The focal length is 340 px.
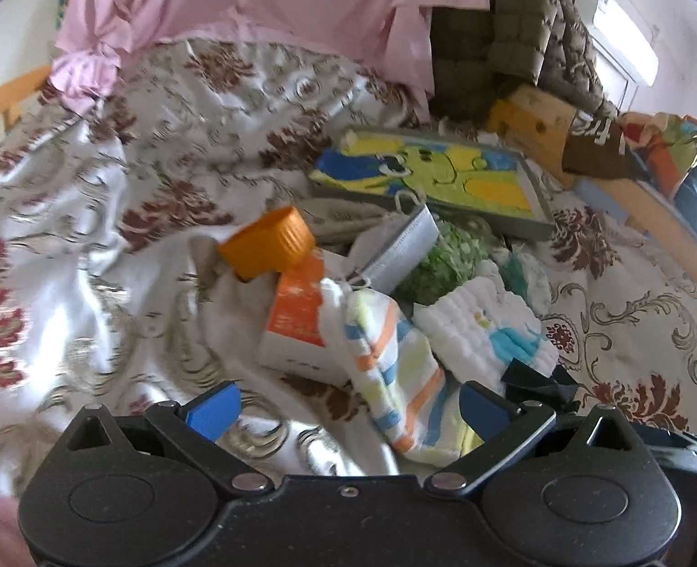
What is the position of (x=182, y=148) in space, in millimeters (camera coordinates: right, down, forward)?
(-269, -223, 476)

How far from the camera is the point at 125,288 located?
0.828 feet

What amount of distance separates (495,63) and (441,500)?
866 millimetres

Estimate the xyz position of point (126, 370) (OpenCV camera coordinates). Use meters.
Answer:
(-0.166, 0.063, 0.208)

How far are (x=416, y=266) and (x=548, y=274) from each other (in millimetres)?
234

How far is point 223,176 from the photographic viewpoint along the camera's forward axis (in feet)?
1.602

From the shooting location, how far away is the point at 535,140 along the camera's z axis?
0.636m

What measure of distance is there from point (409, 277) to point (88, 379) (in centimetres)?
29.5

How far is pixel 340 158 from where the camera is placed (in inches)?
21.78

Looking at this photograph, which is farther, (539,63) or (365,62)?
(365,62)

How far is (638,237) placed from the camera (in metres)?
0.426

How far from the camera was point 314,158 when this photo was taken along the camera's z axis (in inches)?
23.63

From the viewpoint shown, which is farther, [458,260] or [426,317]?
[458,260]

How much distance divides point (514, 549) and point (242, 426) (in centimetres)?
19.0

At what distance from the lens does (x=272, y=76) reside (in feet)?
1.982

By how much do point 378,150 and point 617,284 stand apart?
46.8cm

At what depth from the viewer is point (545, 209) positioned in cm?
45.8

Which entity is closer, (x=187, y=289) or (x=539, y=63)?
(x=187, y=289)

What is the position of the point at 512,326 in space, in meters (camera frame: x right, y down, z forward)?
(0.154, 0.039, 0.291)

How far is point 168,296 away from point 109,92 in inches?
23.39

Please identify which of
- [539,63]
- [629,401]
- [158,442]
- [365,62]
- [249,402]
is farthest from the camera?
[365,62]

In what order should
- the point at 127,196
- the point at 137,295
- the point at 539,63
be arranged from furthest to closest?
the point at 539,63, the point at 127,196, the point at 137,295

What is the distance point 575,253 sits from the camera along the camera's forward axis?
0.409 metres
